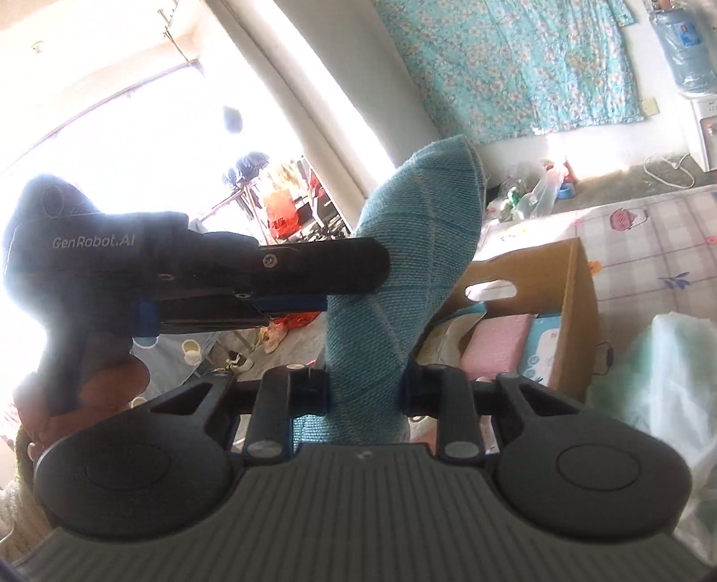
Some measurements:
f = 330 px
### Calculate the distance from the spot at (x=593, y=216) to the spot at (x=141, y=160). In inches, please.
115.2 inches or so.

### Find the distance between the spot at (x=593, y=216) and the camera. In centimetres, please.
Roughly 53.3 centimetres.

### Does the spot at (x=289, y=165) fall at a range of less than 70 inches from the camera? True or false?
False

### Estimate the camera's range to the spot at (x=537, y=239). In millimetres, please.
It's roughly 597 millimetres from the lens.

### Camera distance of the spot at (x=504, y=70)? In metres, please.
Its depth is about 1.443 metres.

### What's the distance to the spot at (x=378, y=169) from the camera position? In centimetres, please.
167.0 centimetres from the camera.

